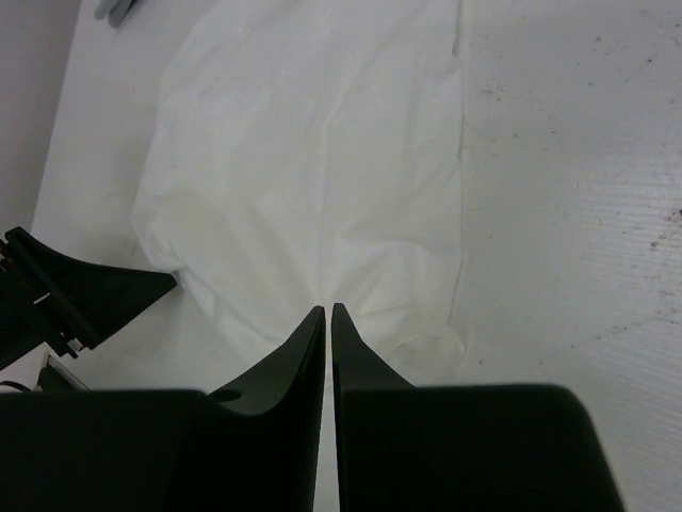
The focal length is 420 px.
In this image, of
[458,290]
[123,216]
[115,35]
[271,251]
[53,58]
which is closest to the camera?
[458,290]

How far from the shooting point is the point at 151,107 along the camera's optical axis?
1.463ft

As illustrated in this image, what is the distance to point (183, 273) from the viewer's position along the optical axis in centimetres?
38.2

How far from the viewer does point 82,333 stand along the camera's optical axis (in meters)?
0.304

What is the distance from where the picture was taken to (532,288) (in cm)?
21.7

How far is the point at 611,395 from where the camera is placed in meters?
0.193

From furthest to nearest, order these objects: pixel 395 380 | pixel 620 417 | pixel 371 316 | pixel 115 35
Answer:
pixel 115 35 > pixel 371 316 > pixel 620 417 > pixel 395 380

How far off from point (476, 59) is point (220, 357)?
28.6 cm

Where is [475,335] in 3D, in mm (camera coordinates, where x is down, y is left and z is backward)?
(42, -73, -230)

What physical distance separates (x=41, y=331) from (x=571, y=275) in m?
0.339

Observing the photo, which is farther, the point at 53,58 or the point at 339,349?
the point at 53,58

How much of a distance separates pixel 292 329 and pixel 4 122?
59.8 cm

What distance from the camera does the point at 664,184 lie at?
189 millimetres

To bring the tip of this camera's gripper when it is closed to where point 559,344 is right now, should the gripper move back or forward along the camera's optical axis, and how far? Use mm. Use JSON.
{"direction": "forward", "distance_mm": 58}

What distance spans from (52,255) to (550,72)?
349mm

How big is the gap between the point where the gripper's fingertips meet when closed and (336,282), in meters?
0.137

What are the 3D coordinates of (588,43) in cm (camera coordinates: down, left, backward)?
(-11.1, -12.7, -21.3)

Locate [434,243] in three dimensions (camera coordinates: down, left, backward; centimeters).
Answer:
(-1.0, -5.4, -24.9)

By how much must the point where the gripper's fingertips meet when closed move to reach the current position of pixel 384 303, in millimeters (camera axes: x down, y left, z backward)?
(8, -31, -115)

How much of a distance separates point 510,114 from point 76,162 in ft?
1.762

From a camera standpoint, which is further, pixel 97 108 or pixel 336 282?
pixel 97 108

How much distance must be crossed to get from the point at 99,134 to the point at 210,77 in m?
0.209

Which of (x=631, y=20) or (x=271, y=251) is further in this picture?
(x=271, y=251)

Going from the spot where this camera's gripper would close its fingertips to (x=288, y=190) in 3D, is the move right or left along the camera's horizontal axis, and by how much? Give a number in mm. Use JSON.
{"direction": "left", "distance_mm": 37}

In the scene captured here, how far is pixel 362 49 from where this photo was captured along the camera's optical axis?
0.294 metres

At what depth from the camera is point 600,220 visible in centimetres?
20.2

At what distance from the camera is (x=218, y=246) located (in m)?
0.359
